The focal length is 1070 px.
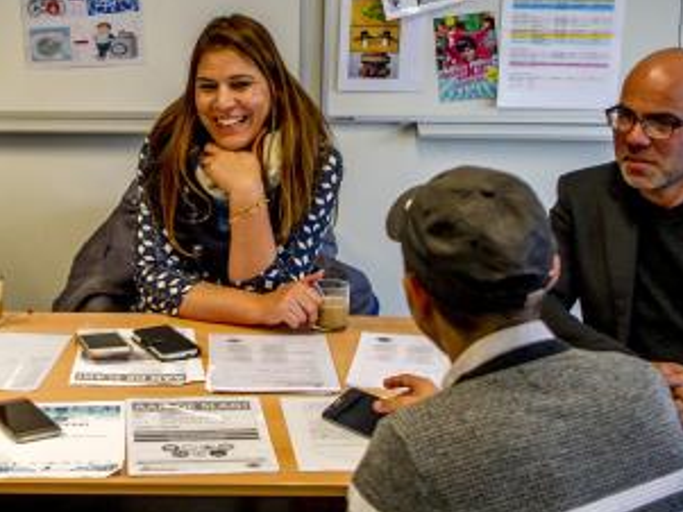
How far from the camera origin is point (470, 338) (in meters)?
1.27

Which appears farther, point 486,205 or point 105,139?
point 105,139

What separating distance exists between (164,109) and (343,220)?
2.11ft

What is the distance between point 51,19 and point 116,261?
839 mm

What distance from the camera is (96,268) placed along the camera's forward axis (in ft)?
8.70

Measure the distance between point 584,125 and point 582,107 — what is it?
0.05 metres

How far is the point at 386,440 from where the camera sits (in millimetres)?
1164

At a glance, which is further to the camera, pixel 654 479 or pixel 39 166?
pixel 39 166

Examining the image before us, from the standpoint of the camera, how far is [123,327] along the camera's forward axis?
2.27 metres

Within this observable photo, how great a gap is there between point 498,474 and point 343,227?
7.12ft

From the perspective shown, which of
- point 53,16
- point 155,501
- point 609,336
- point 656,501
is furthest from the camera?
point 53,16

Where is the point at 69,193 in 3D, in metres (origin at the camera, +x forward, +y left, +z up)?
(3.16, 0.82, 0.19)

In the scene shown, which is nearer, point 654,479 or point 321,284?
point 654,479

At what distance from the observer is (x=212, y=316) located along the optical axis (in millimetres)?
2341

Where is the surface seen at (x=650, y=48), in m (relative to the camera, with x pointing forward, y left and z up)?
(3.21, -0.86, 0.59)

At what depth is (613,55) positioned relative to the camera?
319 cm

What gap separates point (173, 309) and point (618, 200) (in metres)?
0.97

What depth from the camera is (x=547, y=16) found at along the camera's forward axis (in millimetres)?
3160

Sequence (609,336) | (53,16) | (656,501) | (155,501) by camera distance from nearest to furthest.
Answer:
(656,501) < (155,501) < (609,336) < (53,16)

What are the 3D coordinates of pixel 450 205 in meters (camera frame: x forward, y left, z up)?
(1.25, -0.12, 0.06)

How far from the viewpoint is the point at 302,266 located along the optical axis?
2598 millimetres

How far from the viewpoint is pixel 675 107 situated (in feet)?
7.01

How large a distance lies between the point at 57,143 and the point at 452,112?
1168 mm
